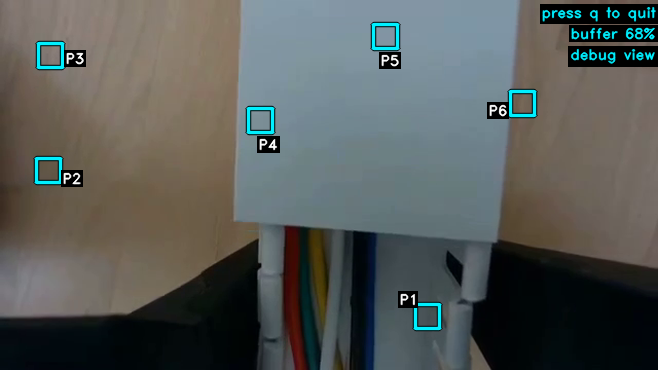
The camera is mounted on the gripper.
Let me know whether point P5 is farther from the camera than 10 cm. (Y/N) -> N
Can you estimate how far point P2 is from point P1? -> 14.1 cm
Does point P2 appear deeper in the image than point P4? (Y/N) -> Y
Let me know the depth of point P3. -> 11.3 cm
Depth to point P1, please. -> 10.6 cm
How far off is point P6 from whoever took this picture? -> 9.4 cm
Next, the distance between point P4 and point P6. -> 7.4 cm
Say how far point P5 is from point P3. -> 11.8 cm
